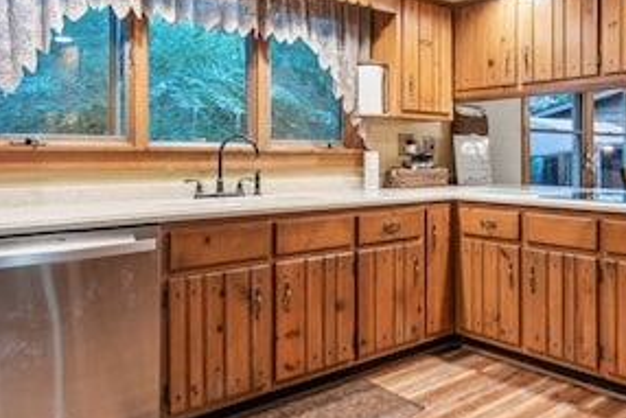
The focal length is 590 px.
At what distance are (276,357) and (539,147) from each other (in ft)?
9.45

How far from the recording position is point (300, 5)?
137 inches

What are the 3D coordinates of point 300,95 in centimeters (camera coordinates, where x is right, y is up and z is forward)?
(-4, 70, 369)

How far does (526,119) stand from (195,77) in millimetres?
2397

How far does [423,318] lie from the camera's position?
10.9 ft

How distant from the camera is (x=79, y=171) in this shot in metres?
3.04

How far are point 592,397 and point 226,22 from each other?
8.72 ft

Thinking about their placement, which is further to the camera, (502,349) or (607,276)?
(502,349)

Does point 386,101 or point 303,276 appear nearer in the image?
point 303,276

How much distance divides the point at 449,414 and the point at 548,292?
80 cm

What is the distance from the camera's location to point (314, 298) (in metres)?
2.93

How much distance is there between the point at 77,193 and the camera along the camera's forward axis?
3036mm

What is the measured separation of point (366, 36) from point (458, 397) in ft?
7.39

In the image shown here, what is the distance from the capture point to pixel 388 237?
3150 mm

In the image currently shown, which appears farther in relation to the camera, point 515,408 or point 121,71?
point 121,71

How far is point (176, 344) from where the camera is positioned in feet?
8.59

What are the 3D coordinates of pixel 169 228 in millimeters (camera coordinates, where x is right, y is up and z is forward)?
(-530, -67, 2565)

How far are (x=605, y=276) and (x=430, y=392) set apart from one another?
1013 millimetres

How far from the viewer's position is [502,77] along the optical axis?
3.62 meters

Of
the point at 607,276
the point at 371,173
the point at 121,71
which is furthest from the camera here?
the point at 371,173

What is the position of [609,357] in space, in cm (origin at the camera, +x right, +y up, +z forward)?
(140, -71, 262)

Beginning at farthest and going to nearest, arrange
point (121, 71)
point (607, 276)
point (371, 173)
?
point (371, 173), point (121, 71), point (607, 276)

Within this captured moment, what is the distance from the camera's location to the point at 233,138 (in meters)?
3.33
